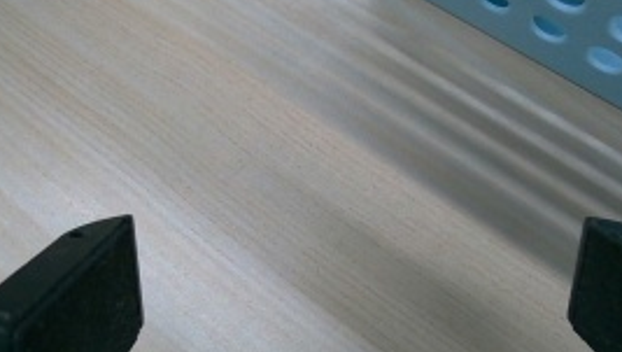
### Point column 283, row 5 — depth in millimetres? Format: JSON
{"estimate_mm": 165}

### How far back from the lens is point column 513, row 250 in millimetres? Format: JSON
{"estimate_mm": 137}

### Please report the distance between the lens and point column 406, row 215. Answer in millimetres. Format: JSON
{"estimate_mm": 144}

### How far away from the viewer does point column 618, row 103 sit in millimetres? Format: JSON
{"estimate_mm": 133}

